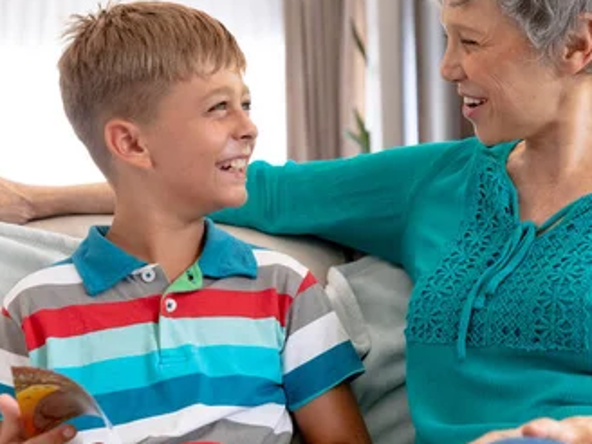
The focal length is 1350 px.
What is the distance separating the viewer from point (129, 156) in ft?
5.18

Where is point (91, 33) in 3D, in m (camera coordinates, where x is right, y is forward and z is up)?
(-0.24, 1.60, 0.22)

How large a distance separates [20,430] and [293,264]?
0.42 m

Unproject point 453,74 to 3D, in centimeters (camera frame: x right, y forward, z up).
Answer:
(18, 154, 17)

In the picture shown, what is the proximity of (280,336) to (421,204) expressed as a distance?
0.82ft

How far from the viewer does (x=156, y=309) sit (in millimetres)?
1511

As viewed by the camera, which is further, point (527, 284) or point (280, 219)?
point (280, 219)

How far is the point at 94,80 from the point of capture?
159cm

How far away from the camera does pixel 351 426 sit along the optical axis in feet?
4.95

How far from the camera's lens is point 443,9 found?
1.55 metres

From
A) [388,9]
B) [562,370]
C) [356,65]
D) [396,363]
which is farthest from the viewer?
[356,65]

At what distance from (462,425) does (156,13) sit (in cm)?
59

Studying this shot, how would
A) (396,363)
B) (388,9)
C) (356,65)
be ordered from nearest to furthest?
(396,363) → (388,9) → (356,65)

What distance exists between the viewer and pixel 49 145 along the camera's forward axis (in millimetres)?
9439

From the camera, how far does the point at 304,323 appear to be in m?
1.53

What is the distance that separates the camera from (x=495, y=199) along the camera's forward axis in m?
1.53

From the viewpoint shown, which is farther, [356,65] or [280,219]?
[356,65]

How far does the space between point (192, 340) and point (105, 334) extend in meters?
0.10

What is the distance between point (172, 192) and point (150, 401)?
0.25 m

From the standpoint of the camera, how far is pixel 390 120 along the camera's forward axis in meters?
3.80

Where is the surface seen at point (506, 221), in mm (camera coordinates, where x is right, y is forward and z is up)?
(234, 1498, 1)

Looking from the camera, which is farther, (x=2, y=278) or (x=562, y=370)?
(x=2, y=278)

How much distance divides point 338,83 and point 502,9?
7.88 meters
